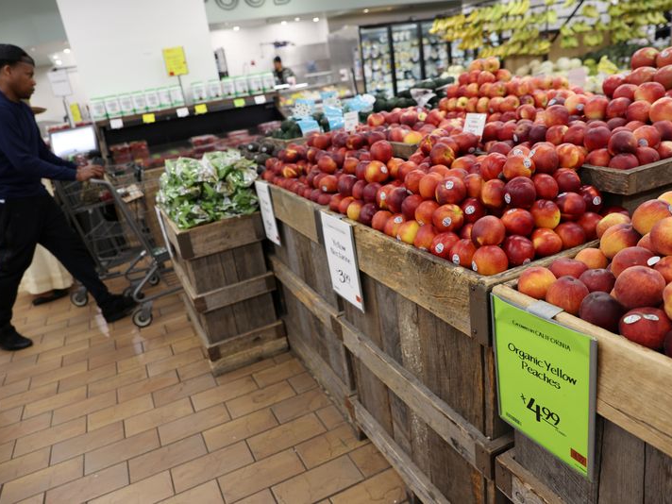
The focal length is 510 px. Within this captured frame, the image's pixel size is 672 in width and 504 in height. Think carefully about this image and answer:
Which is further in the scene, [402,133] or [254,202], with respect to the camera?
[254,202]

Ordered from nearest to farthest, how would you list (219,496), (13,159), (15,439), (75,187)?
1. (219,496)
2. (15,439)
3. (13,159)
4. (75,187)

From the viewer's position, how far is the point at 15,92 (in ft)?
10.7

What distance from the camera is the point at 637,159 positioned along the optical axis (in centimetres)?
148

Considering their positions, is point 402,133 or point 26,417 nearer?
point 402,133

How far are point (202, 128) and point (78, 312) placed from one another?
266cm

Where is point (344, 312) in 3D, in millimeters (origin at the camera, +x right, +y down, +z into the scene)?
(34, 265, 2214)

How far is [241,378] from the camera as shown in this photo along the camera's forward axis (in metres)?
3.02

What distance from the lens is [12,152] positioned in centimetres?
321

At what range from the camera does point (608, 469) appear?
1.07 metres

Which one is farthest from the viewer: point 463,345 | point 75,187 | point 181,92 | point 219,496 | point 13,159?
point 181,92

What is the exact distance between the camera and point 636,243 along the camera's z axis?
117 cm

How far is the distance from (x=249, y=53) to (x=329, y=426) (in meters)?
9.33

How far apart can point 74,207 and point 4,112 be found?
3.62ft

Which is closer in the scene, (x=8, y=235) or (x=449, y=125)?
(x=449, y=125)

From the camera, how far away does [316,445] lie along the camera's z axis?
2.39 metres

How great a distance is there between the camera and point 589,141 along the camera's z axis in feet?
5.18

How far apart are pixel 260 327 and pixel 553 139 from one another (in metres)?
2.04

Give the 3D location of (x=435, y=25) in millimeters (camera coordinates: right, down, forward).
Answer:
(1234, -2805, 6321)

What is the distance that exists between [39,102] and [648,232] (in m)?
15.2

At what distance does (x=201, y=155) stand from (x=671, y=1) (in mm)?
4880

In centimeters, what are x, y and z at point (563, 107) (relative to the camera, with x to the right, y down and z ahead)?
(84, -53, 188)

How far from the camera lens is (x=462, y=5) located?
10512 mm
